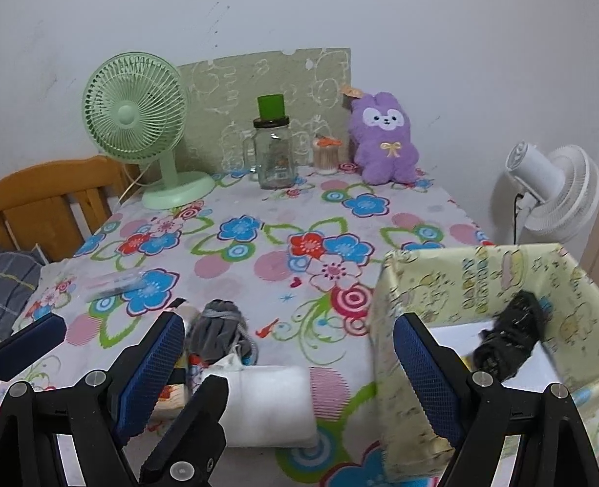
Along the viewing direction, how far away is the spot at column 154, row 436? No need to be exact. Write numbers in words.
nineteen centimetres

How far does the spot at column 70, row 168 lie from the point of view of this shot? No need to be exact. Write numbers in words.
sixty-six centimetres

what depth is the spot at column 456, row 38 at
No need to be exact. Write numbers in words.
fifty-four centimetres

